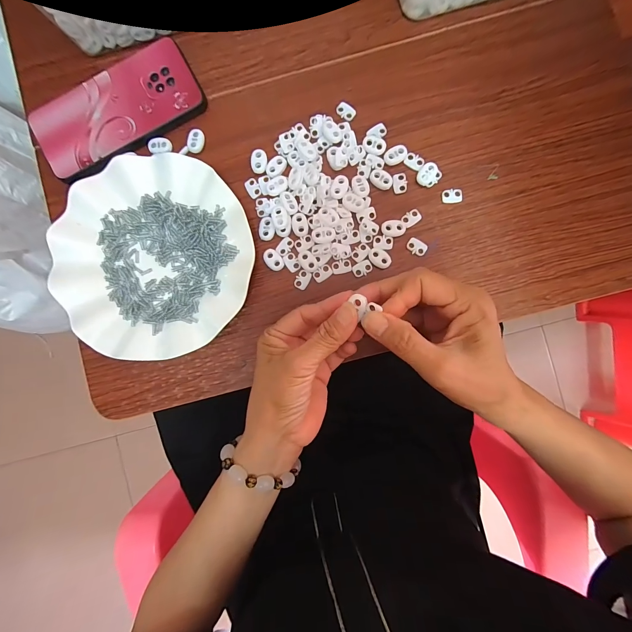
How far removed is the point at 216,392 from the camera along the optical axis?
0.294 metres

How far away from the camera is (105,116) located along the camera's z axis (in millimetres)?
292

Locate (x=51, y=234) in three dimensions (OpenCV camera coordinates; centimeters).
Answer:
(-24.5, -7.6, 27.7)

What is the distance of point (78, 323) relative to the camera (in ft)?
0.898

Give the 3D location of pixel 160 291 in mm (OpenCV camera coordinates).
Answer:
(-151, -24, 290)

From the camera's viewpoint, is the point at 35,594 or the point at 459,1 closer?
the point at 459,1

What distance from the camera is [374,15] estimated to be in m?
0.295

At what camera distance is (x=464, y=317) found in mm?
197

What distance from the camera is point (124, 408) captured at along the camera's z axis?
0.960ft

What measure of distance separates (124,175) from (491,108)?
36.1 cm

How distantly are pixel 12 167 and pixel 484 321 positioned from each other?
26.80 inches

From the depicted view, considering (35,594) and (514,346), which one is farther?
(35,594)

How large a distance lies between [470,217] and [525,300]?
94 millimetres

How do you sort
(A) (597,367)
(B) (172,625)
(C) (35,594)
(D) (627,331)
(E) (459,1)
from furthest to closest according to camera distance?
(C) (35,594), (A) (597,367), (D) (627,331), (E) (459,1), (B) (172,625)

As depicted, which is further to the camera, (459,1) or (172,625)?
(459,1)

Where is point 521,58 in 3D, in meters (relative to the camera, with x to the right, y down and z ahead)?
(0.199, -0.250, 0.290)

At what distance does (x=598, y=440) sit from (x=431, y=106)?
0.332m

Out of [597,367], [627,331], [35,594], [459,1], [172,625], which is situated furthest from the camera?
[35,594]

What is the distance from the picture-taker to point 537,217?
28.6 cm

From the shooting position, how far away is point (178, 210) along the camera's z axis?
0.941ft

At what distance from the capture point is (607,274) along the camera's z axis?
0.279m

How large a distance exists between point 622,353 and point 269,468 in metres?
0.856

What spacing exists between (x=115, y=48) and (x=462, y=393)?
46.1 cm
